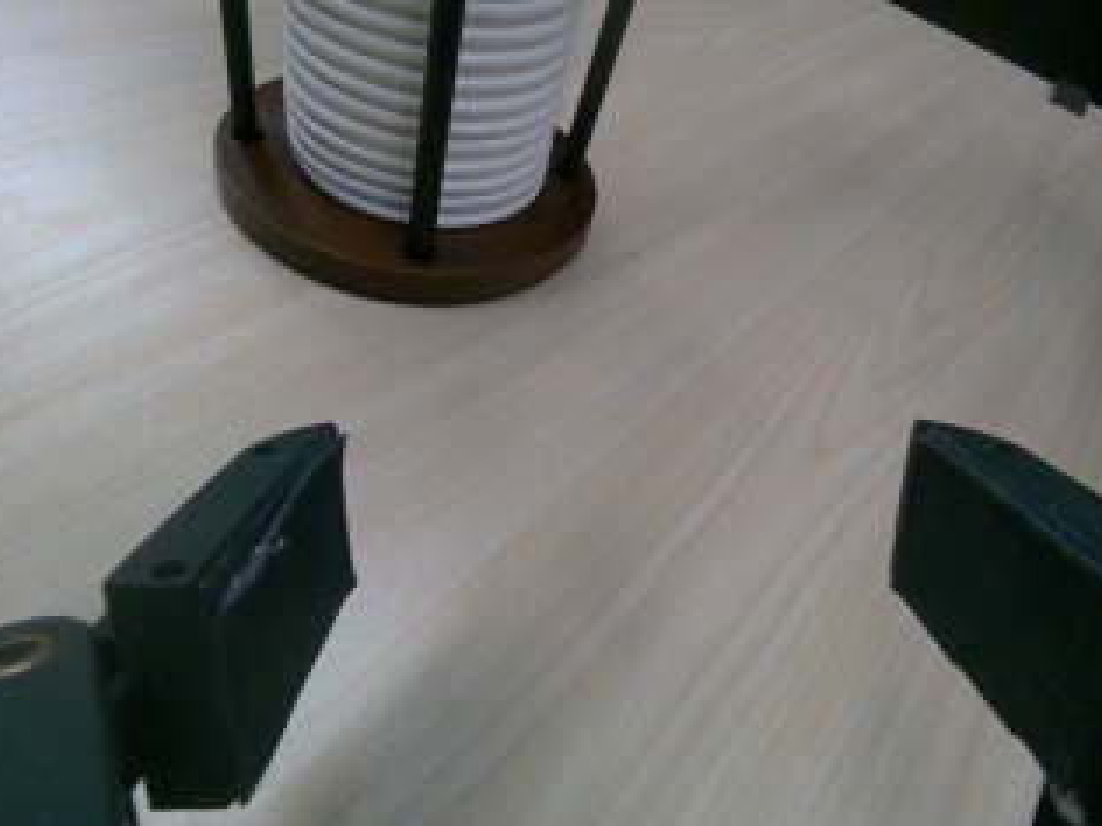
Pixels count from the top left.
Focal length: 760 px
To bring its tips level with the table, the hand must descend 4.6 centimetres.
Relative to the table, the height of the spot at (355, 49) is 5.3 centimetres.
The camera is 13.1 centimetres above the table.
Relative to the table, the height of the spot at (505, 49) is 5.9 centimetres.
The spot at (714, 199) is 0.0 centimetres above the table.
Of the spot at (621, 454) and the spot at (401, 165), the spot at (621, 454) is lower.
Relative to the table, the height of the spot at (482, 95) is 4.9 centimetres.
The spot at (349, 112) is 3.7 centimetres above the table.
